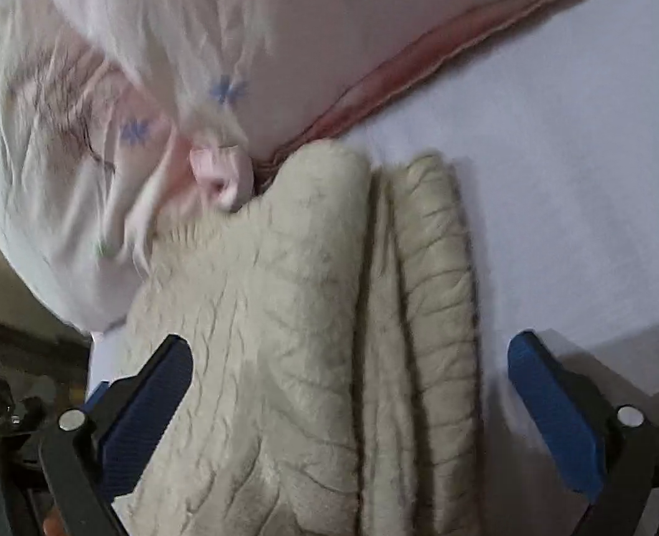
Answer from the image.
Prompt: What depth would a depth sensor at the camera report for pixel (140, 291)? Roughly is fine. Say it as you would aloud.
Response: three hundred seventy-eight millimetres

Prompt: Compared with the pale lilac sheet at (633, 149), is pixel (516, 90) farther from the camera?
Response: yes

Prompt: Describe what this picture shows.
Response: An open gripper with blue pads is positioned over a folded cream-coloured textile on a pale bed sheet, next to pinkish-white pillows with small blue flower-like marks.

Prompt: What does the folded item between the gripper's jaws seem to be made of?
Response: It seems to be made of a soft, thick fabric with a cable-knit or quilted texture.

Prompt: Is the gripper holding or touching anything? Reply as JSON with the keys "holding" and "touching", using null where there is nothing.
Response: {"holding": null, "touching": null}

